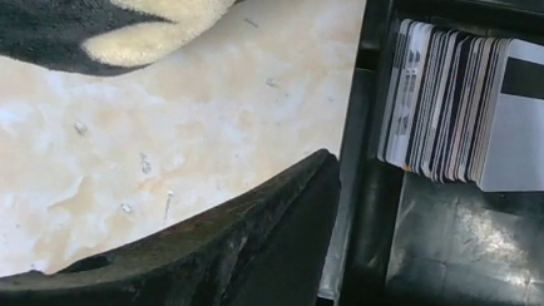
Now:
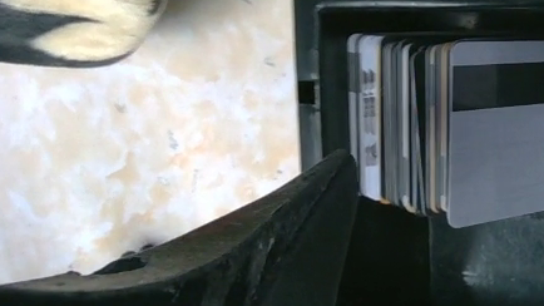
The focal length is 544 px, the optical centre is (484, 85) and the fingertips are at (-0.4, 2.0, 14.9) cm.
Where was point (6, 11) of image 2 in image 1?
[103, 3]
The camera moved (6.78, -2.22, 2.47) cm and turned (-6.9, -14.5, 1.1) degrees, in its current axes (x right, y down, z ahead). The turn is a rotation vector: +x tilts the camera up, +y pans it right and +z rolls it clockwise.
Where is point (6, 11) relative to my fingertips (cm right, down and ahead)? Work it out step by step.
In image 1: (103, 3)
Lens distortion: small
Without the rotation = (103, 3) rotated by (6.9, 14.5, -1.1) degrees = (273, -45)
Disparity in x = 273 − 6 = 267 px
Pixels from centre = 273 − 484 = -211 px
Depth = (focal length × move right − pixels from centre × move ahead) / disparity = (544 × 6.78 − (-211) × 2.47) / 267 = (3688.32 − (-521.17)) / 267 = 4209.49 / 267 = 15.8 cm
Right of the camera ≈ -14.1 cm
Down from the camera ≈ -2.2 cm
Offset = (right, down, depth) − fingertips = (-14.1, -2.2, 15.8) − (-0.4, 2.0, 14.9) = (-13.7, -4.2, 0.9) cm
Would the fingertips close on that exact spot? no
